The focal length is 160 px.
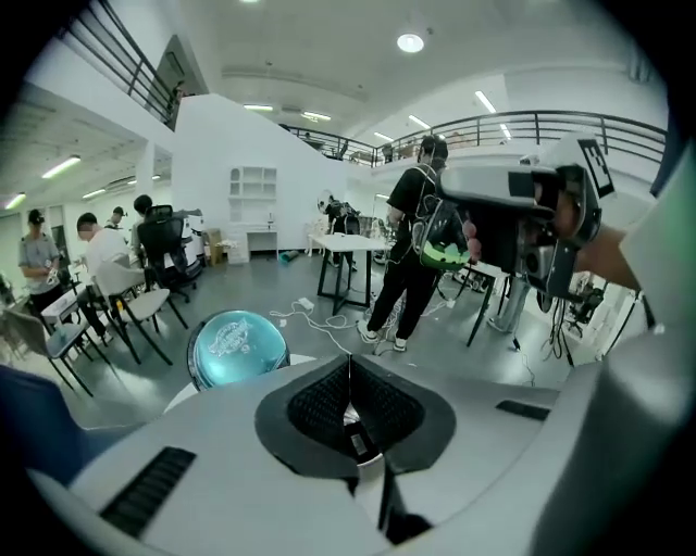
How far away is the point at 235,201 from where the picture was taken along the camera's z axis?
3166mm

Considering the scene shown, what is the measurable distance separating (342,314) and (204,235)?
10.835ft

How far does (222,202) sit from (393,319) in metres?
4.268

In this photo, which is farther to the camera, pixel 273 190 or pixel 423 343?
pixel 273 190

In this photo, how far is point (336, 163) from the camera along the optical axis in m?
4.049

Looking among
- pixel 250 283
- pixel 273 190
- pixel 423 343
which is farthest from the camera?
pixel 273 190

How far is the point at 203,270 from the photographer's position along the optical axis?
108.43 inches

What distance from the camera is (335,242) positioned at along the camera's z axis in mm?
1683

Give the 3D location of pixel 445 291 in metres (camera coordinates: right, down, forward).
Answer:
(1.766, 0.289, 2.756)

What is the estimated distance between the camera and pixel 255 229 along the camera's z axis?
3.290 metres

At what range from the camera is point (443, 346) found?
4.995 ft

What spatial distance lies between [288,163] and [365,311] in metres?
3.911

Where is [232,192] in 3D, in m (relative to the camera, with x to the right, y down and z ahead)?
(-2.657, -1.902, 3.060)

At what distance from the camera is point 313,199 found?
411.5cm

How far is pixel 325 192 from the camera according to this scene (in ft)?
13.823

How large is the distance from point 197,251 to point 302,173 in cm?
307.8
